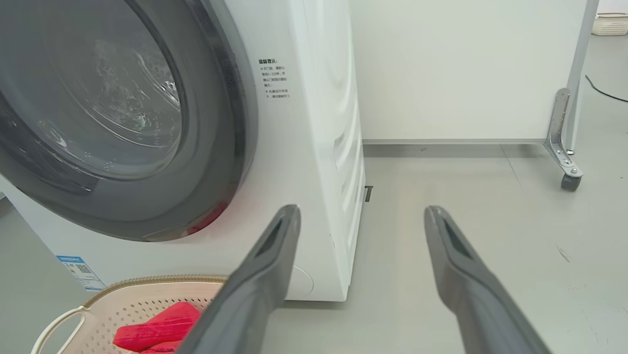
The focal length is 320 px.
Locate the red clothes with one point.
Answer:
[142,347]

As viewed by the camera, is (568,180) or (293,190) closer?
(293,190)

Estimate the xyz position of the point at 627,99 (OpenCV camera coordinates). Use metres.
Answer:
(1.346, -0.338, 1.203)

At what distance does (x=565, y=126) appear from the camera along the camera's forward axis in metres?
0.866

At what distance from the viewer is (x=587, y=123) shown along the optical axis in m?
1.067

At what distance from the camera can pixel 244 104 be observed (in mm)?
359

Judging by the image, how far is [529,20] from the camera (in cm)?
77.0

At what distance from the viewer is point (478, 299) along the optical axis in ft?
0.221

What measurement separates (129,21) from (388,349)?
0.595m

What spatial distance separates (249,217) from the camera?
503 mm

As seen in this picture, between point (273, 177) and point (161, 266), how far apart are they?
32.7cm

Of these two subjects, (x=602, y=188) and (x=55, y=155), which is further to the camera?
(x=602, y=188)

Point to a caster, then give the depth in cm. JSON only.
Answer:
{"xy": [570, 181], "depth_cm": 76.0}

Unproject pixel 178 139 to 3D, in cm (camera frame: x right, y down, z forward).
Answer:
(-18.5, -5.1, 45.8)

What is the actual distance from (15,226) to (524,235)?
1518mm

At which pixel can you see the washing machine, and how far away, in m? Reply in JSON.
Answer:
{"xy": [324, 114], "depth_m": 0.455}

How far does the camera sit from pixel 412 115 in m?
0.966

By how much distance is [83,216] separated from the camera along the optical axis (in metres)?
0.534

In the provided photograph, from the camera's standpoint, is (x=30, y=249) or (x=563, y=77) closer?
(x=563, y=77)

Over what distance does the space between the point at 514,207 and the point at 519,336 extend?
843mm
